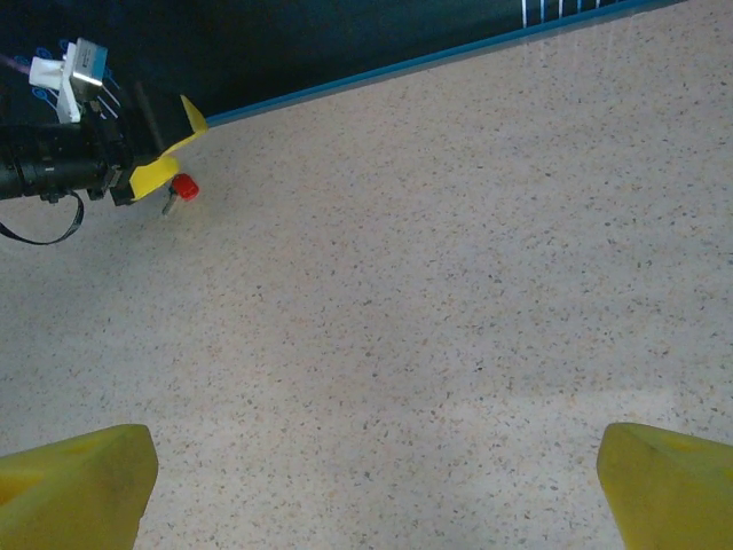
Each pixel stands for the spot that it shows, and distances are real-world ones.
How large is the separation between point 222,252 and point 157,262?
8.1 centimetres

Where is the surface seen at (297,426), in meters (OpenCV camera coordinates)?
(-0.052, 0.107, 0.325)

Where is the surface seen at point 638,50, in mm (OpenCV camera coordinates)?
(249, -211, 409)

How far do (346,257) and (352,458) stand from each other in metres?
0.167

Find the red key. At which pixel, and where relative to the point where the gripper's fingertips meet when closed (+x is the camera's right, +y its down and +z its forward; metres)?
(183, 186), offset (-0.213, -0.142, 0.419)

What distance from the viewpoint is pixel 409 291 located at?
354mm

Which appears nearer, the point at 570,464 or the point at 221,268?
the point at 570,464

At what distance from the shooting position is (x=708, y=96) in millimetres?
359

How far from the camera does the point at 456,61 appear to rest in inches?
19.45

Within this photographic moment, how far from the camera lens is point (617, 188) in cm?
34.2

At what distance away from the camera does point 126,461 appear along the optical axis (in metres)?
0.085

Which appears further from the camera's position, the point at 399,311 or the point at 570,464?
the point at 399,311

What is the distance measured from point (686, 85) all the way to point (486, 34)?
22.0cm

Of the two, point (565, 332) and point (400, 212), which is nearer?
point (565, 332)

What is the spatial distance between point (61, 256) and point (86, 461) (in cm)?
56.2

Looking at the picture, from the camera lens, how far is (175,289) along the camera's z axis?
439 millimetres

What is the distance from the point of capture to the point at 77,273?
50.4cm

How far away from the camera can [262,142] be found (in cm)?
51.9
